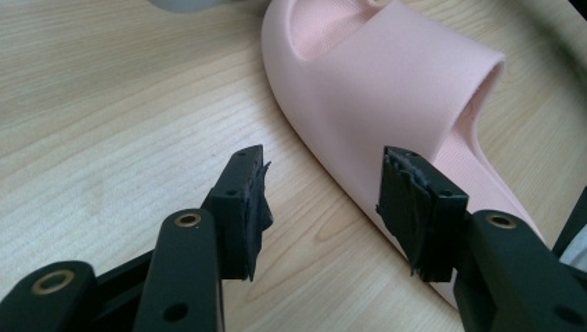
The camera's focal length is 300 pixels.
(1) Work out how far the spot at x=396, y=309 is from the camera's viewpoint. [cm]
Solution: 17.3 centimeters
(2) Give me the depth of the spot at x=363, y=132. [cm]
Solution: 15.8 centimeters
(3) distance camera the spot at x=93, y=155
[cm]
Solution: 14.7 centimeters
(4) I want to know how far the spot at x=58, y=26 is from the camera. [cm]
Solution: 16.3 centimeters
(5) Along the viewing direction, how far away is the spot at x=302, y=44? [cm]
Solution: 19.2 centimeters
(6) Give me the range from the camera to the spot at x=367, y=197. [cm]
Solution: 17.2 centimeters
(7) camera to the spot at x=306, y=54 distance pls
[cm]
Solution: 19.3 centimeters
